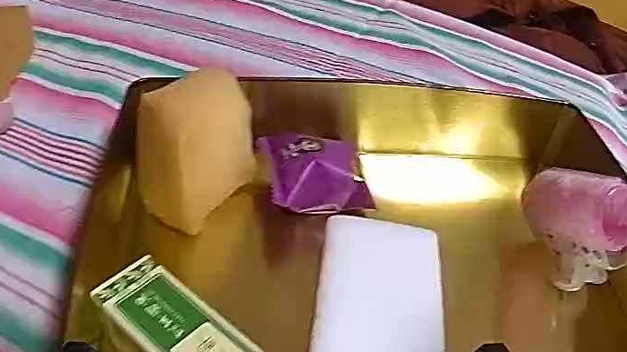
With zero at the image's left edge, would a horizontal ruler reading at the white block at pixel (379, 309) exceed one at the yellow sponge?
Yes
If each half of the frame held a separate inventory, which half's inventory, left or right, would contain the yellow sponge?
Left
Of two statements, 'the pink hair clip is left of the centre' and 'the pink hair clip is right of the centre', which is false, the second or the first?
The first
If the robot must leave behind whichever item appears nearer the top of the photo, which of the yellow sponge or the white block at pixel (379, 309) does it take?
The white block
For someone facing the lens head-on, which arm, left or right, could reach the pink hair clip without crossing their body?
Left
